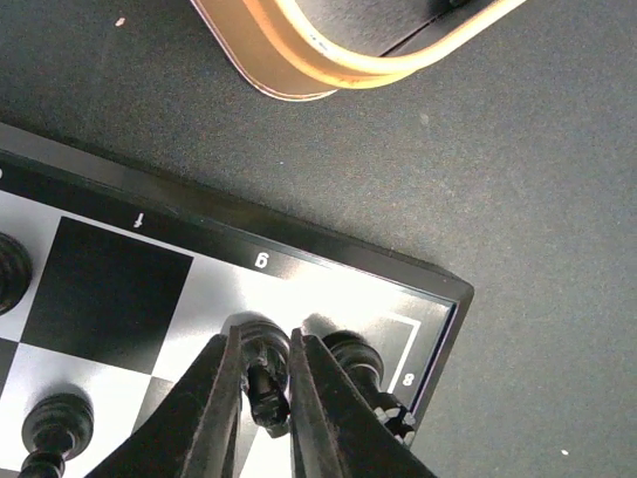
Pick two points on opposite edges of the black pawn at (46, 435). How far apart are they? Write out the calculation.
True span ≈ 1.5 cm
Opposite edges: (22, 434), (91, 439)
Span in the image = √((91 − 22)² + (439 − 434)²) = 69 px
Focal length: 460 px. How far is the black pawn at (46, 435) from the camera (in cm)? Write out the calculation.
Distance from the camera = focal length × true span ÷ span in the image = 460 × 1.5 ÷ 69 = 10.0 cm
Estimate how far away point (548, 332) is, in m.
0.152
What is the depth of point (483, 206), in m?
0.141
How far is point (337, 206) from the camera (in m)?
0.132
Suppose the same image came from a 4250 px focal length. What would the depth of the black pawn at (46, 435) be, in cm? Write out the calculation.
Distance from the camera = focal length × true span ÷ span in the image = 4250 × 1.5 ÷ 69 = 92.4 cm
